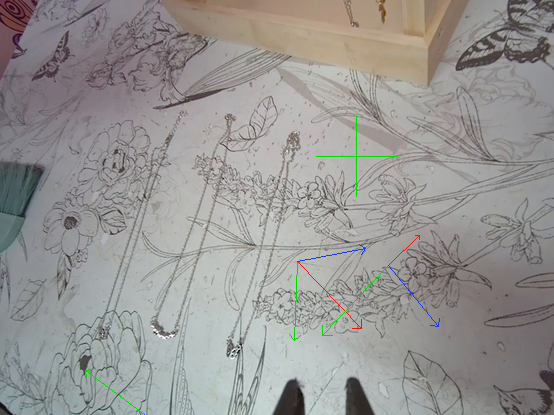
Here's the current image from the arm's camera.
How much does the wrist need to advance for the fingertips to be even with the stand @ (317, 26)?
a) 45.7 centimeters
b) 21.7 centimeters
b
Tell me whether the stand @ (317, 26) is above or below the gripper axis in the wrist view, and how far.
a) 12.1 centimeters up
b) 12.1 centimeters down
a
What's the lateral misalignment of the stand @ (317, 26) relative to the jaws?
0.4 centimeters to the left
